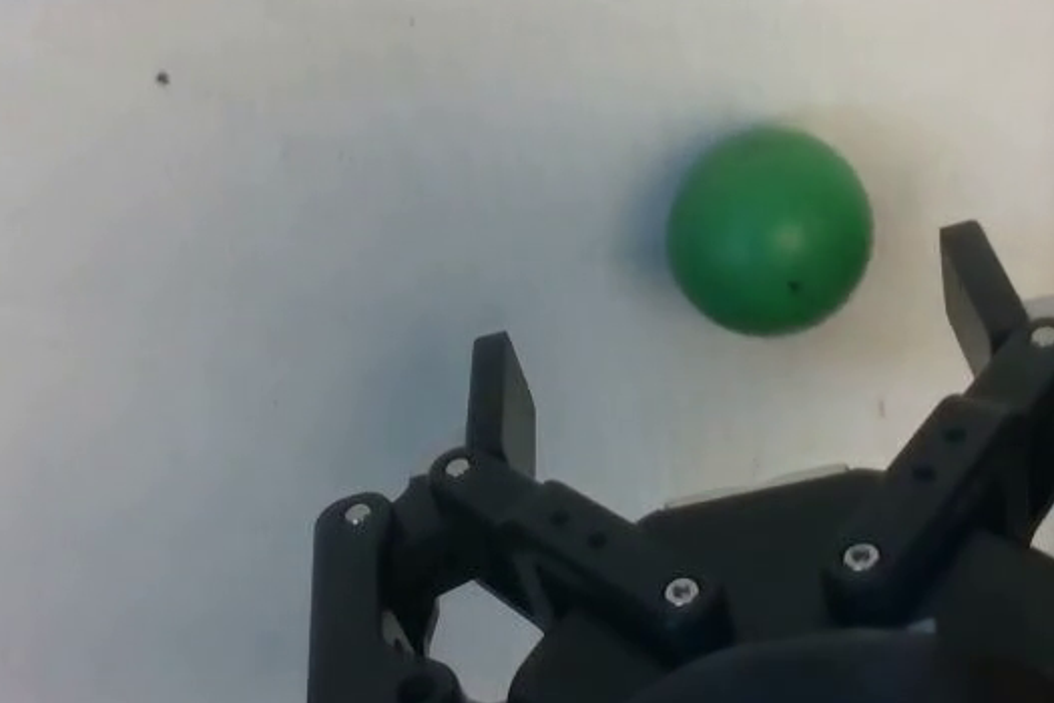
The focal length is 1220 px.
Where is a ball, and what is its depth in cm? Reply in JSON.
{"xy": [767, 229], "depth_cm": 24.5}
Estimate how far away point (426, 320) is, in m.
0.307
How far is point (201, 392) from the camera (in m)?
0.324
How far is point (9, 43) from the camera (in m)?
0.266
